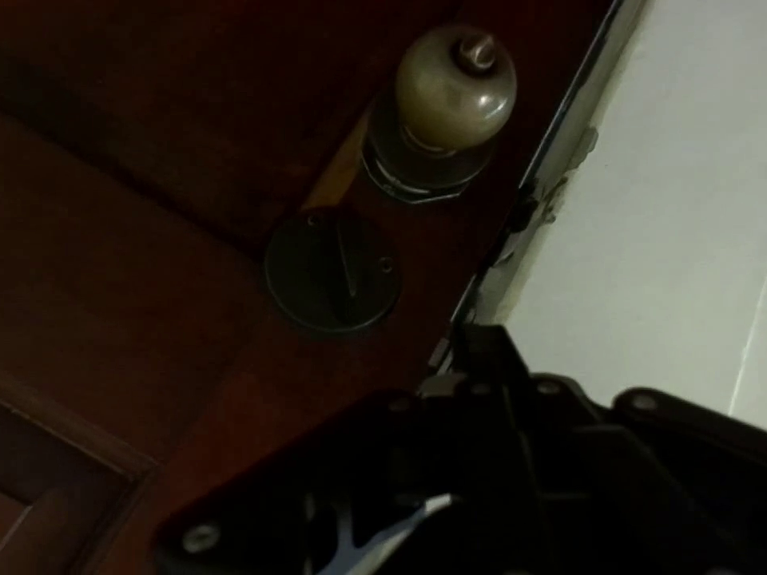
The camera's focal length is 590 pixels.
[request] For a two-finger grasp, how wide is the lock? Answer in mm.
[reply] 57 mm
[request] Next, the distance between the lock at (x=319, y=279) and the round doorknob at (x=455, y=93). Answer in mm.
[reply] 99 mm
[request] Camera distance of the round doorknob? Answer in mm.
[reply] 240 mm
